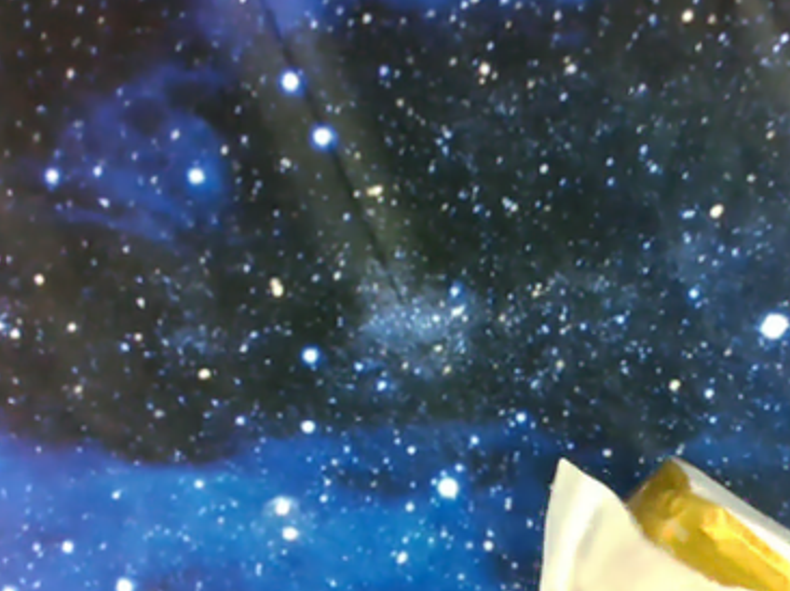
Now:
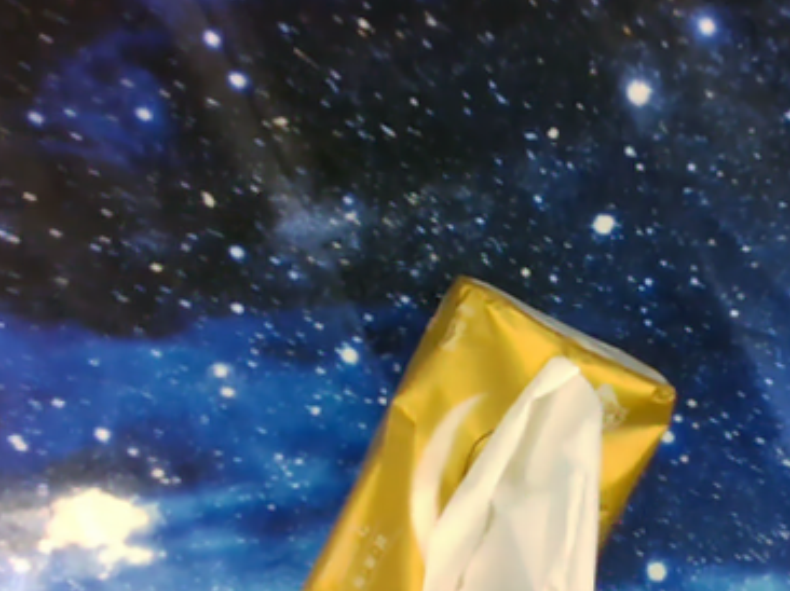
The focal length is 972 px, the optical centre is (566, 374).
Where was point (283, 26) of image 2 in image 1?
[384, 69]
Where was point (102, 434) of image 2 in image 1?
[124, 587]
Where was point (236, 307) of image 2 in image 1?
[306, 425]
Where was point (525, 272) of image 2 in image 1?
[674, 385]
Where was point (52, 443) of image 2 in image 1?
out of view
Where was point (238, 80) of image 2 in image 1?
[323, 138]
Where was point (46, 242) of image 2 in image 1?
[59, 339]
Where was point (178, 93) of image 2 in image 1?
[242, 151]
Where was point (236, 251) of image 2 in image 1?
[309, 354]
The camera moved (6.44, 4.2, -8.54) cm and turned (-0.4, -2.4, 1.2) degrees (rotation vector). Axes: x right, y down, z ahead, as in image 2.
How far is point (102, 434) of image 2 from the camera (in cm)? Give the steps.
Same point in image 1: (124, 587)
Lens distortion: small
Corrected for the turn = (124, 587) rotated by (0.4, 2.4, -1.2) degrees = (177, 585)
Parallax in y = 585 − 434 = 151 px
Pixels from centre = 585 − 374 = 211 px
Depth = (focal length × move down − pixels from centre × move ahead) / parallax = (972 × 4.2 − 211 × (-8.54)) / 151 = (4082.4 − (-1801.94)) / 151 = 5884.34 / 151 = 39.0 cm
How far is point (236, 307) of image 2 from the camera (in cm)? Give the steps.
Same point in image 1: (306, 425)
Lens distortion: small
Corrected for the turn = (306, 425) rotated by (0.4, 2.4, -1.2) degrees = (350, 423)
Parallax in y = 423 − 307 = 116 px
Pixels from centre = 423 − 374 = 49 px
Depth = (focal length × move down − pixels from centre × move ahead) / parallax = (972 × 4.2 − 49 × (-8.54)) / 116 = (4082.4 − (-418.46)) / 116 = 4500.86 / 116 = 38.8 cm
